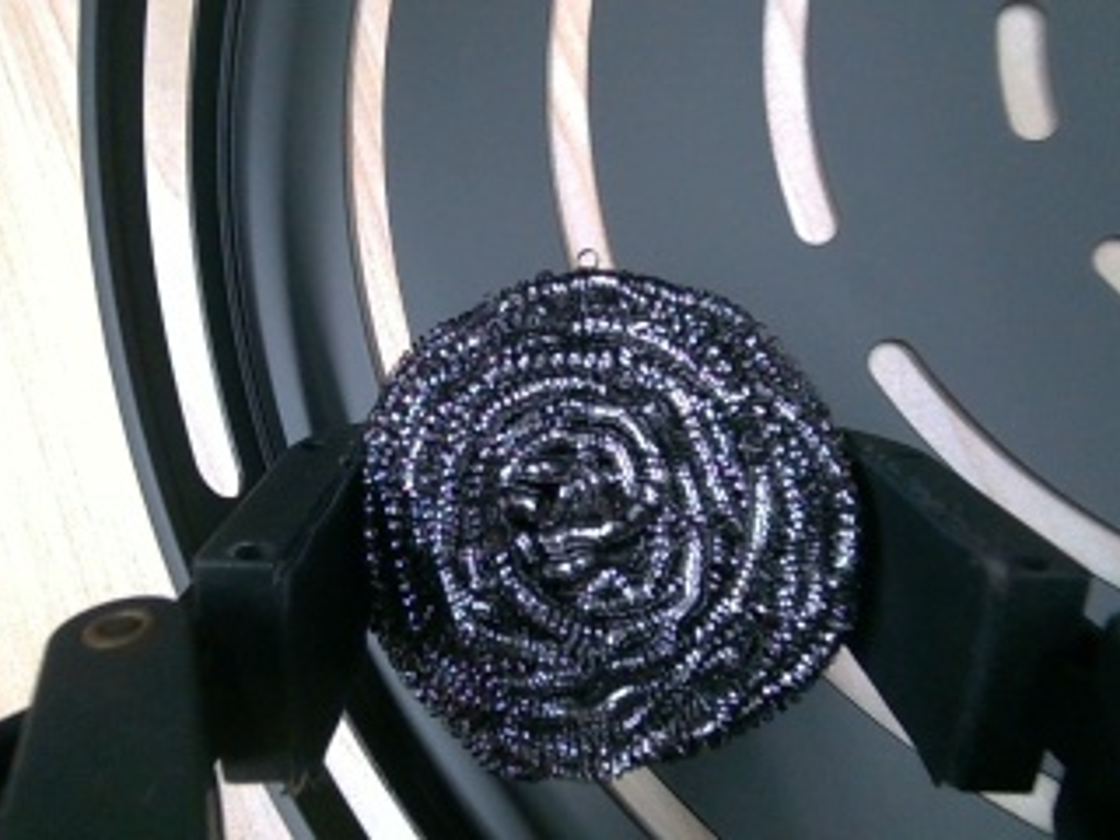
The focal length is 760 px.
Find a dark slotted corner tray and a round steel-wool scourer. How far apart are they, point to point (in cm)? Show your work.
Dark slotted corner tray: at (981, 211), depth ≈ 12.9 cm
Round steel-wool scourer: at (610, 488), depth ≈ 7.0 cm
Offset across the image ≈ 8.2 cm
Depth offset = 12.9 - 7.0 = 5.9 cm
Total distance = √(offset across the image² + depth offset²) = √(8.2² + 5.9²) = 10.1 cm
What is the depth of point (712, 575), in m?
0.07
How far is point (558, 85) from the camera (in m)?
0.14
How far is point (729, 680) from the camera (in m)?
0.07
